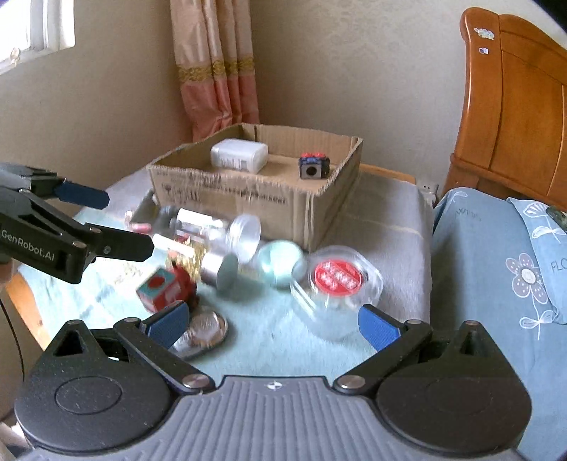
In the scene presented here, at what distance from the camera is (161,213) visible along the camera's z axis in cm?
29.8

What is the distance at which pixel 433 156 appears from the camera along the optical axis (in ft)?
2.64

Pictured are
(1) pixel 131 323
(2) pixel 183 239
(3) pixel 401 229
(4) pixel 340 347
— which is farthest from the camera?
(3) pixel 401 229

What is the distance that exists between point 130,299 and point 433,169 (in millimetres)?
1009

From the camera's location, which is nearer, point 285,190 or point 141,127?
point 285,190

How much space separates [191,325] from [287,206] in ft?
0.49

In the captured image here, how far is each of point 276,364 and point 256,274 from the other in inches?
4.11

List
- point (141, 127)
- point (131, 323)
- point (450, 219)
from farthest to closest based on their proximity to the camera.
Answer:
point (141, 127) > point (450, 219) > point (131, 323)

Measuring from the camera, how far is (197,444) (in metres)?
0.04

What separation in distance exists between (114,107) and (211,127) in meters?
0.32

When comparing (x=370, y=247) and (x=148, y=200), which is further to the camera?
(x=370, y=247)

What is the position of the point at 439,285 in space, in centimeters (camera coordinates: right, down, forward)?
(33.7, 8.6, 45.9)

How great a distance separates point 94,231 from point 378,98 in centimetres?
95.3

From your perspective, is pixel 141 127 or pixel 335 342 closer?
pixel 335 342

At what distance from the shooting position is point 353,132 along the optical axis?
2.965 feet

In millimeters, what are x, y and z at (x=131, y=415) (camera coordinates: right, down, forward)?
(-29, 35, 40)

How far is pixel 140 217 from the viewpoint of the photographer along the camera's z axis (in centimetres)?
28.9

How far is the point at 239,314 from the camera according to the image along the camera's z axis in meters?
0.24

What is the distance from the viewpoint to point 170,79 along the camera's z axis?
0.69 m

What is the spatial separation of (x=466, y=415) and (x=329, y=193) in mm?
264

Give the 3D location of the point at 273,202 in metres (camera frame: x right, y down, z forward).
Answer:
(-0.001, -0.042, 0.277)

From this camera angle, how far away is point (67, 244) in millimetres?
90

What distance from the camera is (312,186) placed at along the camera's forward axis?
397 mm
